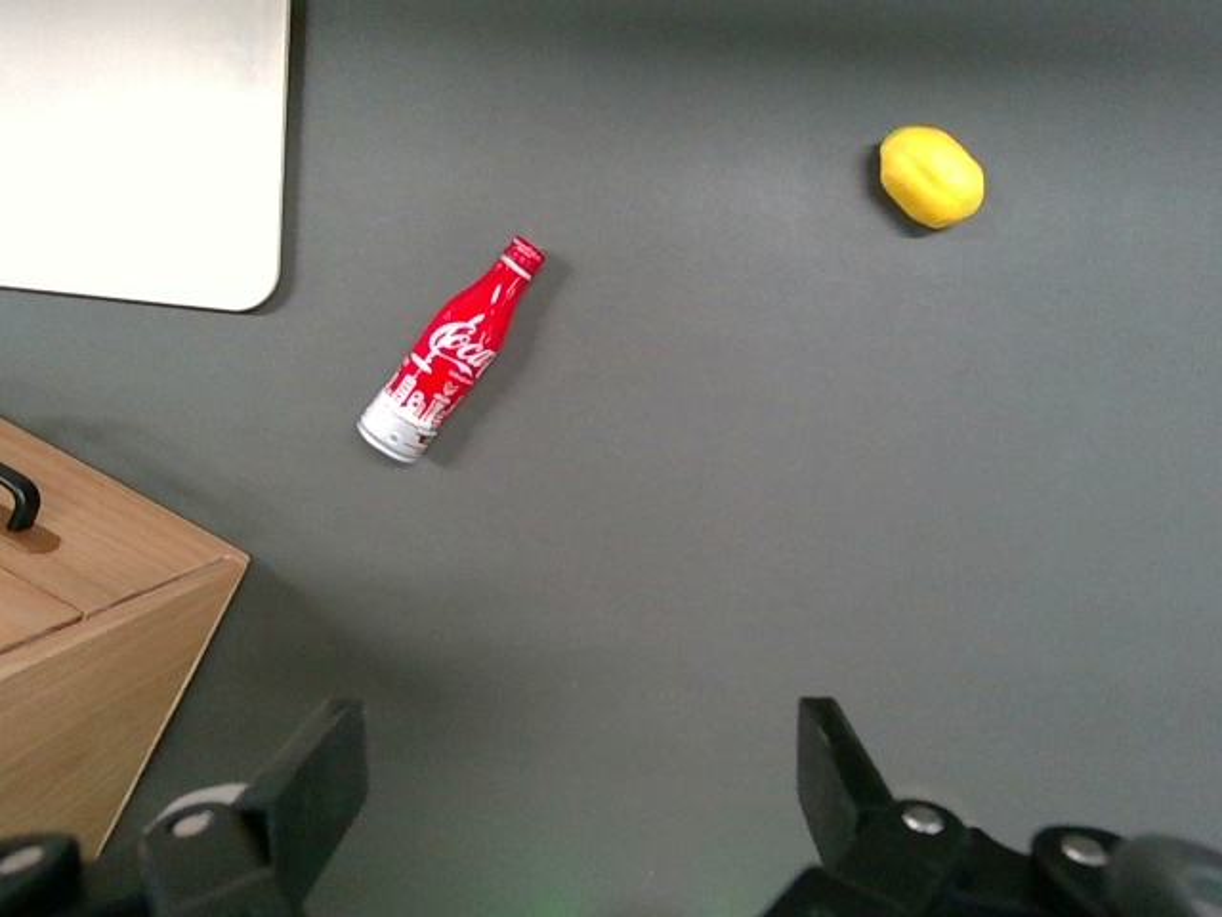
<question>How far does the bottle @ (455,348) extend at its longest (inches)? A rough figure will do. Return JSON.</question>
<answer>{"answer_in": 7}</answer>
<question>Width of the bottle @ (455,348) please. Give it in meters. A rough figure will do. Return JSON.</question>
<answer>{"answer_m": 0.05}</answer>
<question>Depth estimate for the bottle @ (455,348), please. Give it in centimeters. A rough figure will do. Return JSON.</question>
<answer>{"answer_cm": 53}</answer>
